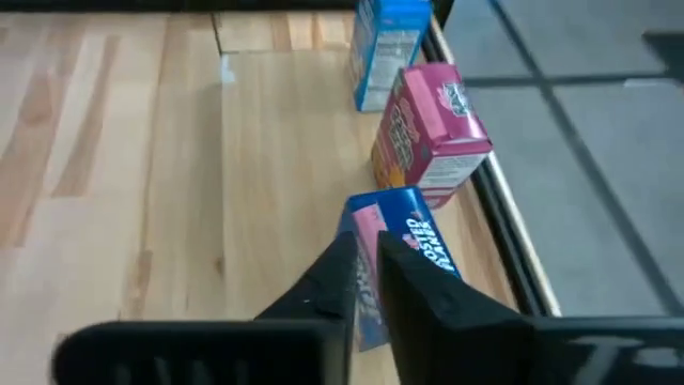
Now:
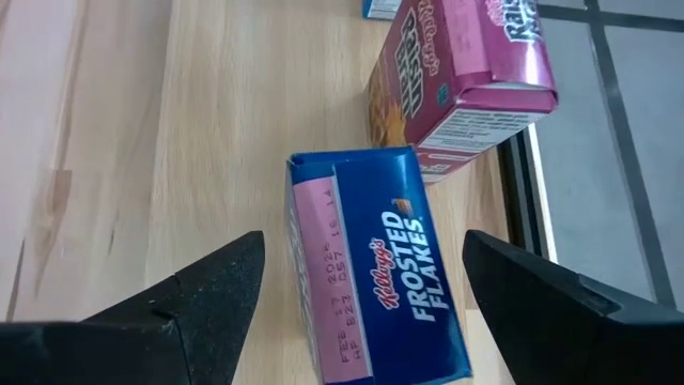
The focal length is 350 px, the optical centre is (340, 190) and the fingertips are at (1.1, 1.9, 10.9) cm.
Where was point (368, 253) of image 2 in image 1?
[403, 242]
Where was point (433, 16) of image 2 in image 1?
[410, 108]
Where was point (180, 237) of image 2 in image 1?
[248, 286]
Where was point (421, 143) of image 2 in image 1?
[418, 184]
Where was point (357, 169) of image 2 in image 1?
[388, 198]
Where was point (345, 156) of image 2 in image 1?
[377, 194]
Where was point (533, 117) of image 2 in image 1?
[480, 156]
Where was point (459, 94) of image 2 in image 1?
[434, 149]
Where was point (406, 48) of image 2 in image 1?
[396, 129]
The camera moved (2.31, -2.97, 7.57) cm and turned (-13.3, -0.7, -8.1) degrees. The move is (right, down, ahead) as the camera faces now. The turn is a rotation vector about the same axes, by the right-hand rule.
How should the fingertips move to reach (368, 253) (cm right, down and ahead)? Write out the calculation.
In image 1: (403, 242)
Lens distortion: small
With the camera's turn undone = (403, 242) rotated by (13.3, 0.7, 8.1) degrees = (405, 169)
Shift in y = 169 - 253 = -84 px
Pixels from centre = 169 - 190 = -21 px
Depth = (focal length · move down - pixels from centre · move ahead) / shift = (350 · (-2.97) - (-21) · 7.57) / (-84) = (-1039.5 - (-158.97)) / (-84) = -880.53 / (-84) = 10.5 cm
Right of the camera = (x - centre x) · depth / focal length = (368 - 340) · 10.5 / 350 = 0.8 cm
Down from the camera = (y - centre y) · depth / focal length = (253 - 190) · 10.5 / 350 = 1.9 cm
Offset = (right, down, depth) - fingertips = (0.8, 1.9, 10.5) - (1.1, 1.9, 10.9) = (-0.3, 0.0, -0.4) cm
Would closing now pinch that exact spot? yes
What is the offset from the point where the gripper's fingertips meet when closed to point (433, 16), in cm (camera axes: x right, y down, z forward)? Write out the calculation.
In image 1: (410, 108)
Lens distortion: small, but the point shifts too little to triangulate reliably
Depth ≈ 13.6 cm
Right of the camera = (x - centre x) · depth / focal length = (433 - 340) · 13.6 / 350 = 3.6 cm
Down from the camera = (y - centre y) · depth / focal length = (16 - 190) · 13.6 / 350 = -6.8 cm
Offset = (right, down, depth) - fingertips = (3.6, -6.8, 13.6) - (1.1, 1.9, 10.9) = (2.5, -8.7, 2.7) cm
Would closing now pinch that exact spot? no
